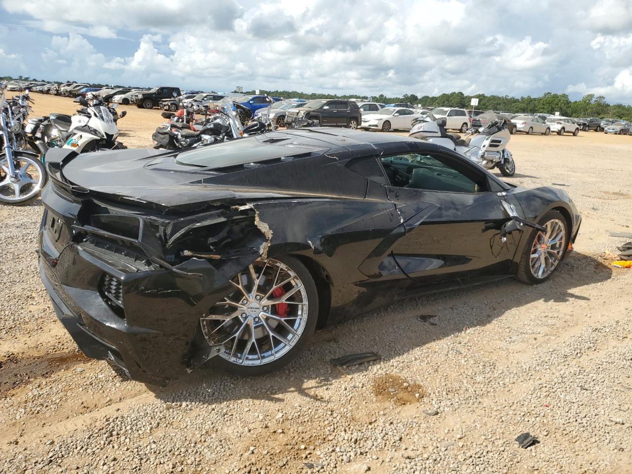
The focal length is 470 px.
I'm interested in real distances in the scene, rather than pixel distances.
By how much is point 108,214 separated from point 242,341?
3.55 ft

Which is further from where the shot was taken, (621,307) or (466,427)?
(621,307)

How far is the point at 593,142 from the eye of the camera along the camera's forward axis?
29422 mm

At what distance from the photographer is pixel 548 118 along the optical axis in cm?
3806

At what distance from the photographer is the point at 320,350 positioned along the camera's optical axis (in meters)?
3.30

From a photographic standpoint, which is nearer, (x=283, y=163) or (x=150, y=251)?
(x=150, y=251)

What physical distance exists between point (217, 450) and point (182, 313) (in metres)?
0.72

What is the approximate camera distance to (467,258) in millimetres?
3914

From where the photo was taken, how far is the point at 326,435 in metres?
2.52

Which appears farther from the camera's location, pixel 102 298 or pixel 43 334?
pixel 43 334

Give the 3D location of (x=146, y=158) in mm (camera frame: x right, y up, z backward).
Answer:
(-1362, 629, -3740)

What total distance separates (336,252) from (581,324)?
240 cm

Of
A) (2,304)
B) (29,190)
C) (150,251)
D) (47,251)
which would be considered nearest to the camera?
(150,251)

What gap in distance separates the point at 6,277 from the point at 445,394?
3871mm

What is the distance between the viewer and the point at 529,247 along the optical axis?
439cm

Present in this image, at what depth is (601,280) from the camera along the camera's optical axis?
4977 mm

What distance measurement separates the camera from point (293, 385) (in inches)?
115

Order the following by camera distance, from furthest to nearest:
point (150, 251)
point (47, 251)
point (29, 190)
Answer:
1. point (29, 190)
2. point (47, 251)
3. point (150, 251)

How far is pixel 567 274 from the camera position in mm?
5059

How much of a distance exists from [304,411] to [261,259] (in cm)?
91

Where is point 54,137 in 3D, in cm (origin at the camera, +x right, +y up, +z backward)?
(-484, 184, -862)

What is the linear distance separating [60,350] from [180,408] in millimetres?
1095

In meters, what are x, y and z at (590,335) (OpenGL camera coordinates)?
(2.22, -0.79, -3.76)
